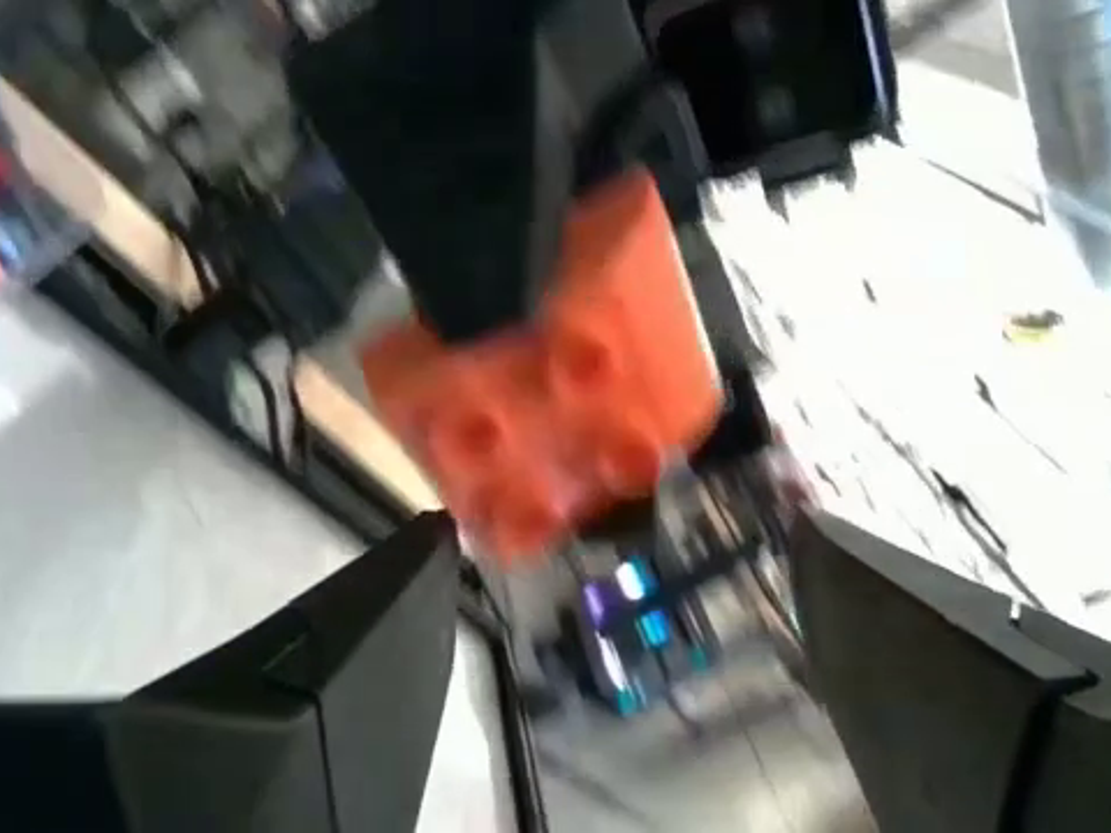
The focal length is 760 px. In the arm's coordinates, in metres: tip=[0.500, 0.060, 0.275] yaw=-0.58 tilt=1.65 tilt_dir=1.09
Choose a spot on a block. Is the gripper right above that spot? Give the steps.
Block: at (561, 382)
Spot straight below the gripper: below the image
Offset right in the image ≈ -0.026 m
Offset up in the image ≈ -0.013 m, ignoring height (the point only appears above the landing spot because of the viewpoint)
Image right, in the arm's axes = (cos(yaw), sin(yaw)) = (cos(-0.58), sin(-0.58)) = (0.836, -0.548)
Image up, in the arm's axes = (-sin(yaw), cos(yaw)) = (0.548, 0.836)
Move = offset right × image right + offset up × image up = -0.026 × (0.836, -0.548) + (-0.013) × (0.548, 0.836) = (-0.029, 0.003) m
Goal = tip + move = (0.500, 0.060) + (-0.029, 0.003) = (0.471, 0.063) m
Distance to move = √((-0.029)² + 0.003²) = 0.029 m
Lined up (within 0.02 m)? 0.029 ≥ 0.02, so no
